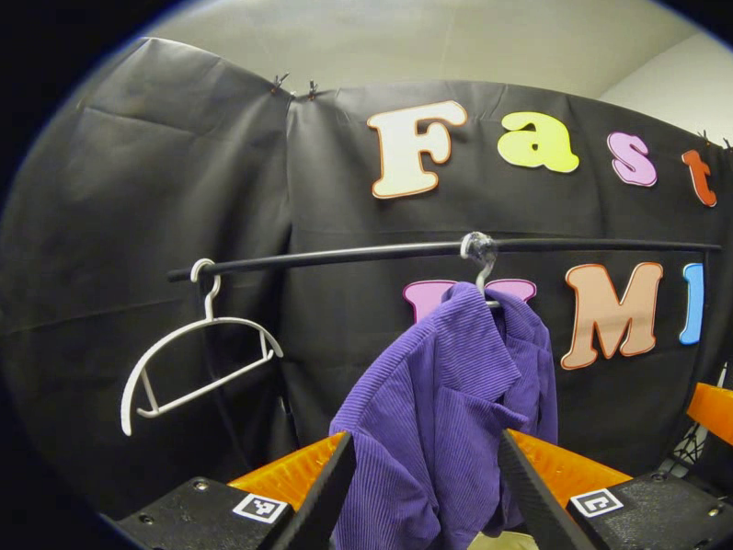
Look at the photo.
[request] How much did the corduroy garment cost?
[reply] Can't tell from the photo.
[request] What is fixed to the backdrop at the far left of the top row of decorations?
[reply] It is a large letter F.
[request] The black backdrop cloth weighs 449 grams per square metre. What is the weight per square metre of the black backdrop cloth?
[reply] The black backdrop cloth weighs 449 grams per square metre.
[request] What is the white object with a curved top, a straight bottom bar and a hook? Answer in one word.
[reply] Hanger
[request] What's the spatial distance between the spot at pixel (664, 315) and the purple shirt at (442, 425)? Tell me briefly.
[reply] Looks like 29.1 inches.
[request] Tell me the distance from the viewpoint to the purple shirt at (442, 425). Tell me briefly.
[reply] 9.5 inches.
